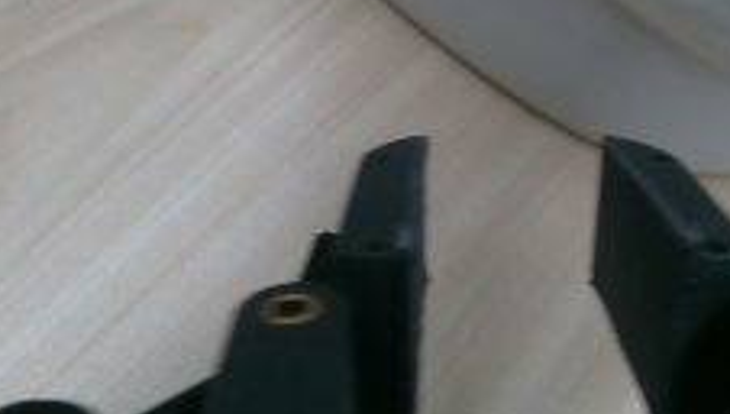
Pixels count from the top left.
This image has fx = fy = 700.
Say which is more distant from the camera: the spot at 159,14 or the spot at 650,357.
The spot at 159,14

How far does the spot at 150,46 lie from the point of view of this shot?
Approximately 195 millimetres

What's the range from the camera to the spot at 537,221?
Approximately 171 millimetres

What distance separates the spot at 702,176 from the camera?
Approximately 177 millimetres

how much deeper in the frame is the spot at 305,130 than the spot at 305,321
Approximately 111 millimetres

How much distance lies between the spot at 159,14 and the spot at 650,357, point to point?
Approximately 166 millimetres

